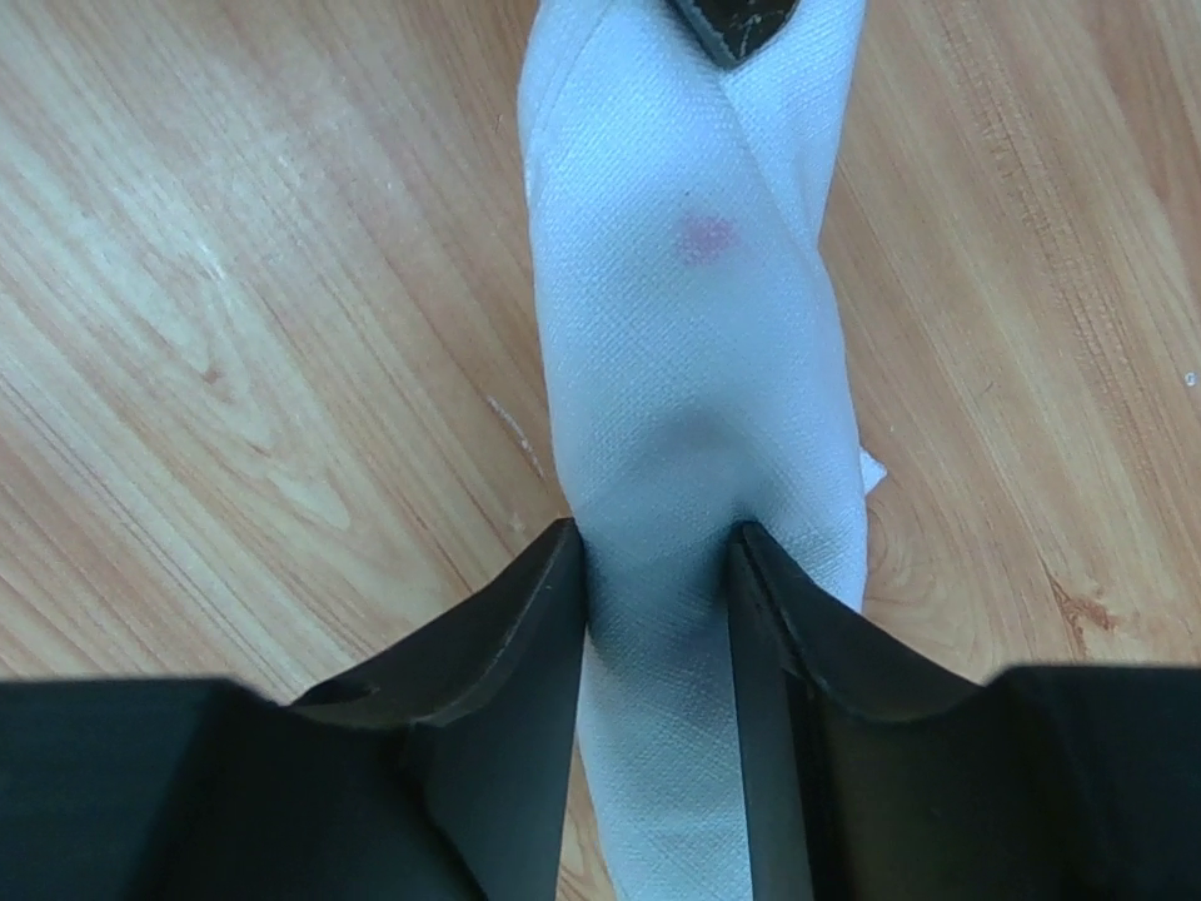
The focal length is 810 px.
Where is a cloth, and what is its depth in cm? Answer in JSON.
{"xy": [681, 148], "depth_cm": 11.7}
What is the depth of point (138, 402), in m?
0.139
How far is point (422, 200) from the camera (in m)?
0.142
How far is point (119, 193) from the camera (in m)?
0.132
